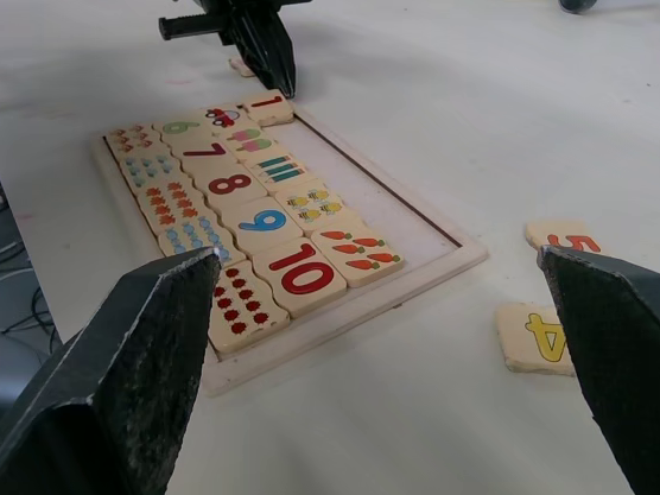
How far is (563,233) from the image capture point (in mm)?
216

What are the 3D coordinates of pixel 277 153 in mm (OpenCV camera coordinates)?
(-30, -53, 263)

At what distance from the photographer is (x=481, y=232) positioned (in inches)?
8.61

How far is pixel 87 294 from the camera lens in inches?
7.26

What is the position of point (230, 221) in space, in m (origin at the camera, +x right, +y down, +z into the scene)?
(-0.046, -0.012, 0.215)

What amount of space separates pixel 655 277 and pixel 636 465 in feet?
0.098

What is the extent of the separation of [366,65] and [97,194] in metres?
0.241

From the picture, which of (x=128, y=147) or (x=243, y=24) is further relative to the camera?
(x=243, y=24)

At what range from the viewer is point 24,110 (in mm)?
310

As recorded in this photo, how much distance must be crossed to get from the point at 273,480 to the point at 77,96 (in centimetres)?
30.8

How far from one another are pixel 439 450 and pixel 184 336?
0.094 metres

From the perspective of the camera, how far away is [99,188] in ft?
0.786

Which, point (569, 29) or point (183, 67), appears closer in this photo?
point (183, 67)

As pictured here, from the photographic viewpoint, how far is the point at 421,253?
0.205 meters

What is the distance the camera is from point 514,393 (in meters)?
0.155

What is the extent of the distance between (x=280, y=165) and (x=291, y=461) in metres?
0.159

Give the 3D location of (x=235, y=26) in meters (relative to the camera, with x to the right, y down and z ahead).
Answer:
(-0.068, -0.159, 0.327)

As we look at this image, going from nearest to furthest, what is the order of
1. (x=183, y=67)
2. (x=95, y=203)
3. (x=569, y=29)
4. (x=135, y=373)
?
(x=135, y=373)
(x=95, y=203)
(x=183, y=67)
(x=569, y=29)

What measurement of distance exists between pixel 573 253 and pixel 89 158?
0.849 ft

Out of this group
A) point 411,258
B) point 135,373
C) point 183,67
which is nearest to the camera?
point 135,373

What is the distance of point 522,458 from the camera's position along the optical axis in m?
0.138

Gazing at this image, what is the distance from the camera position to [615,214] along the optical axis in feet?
0.753

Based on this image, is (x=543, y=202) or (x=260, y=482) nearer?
(x=260, y=482)
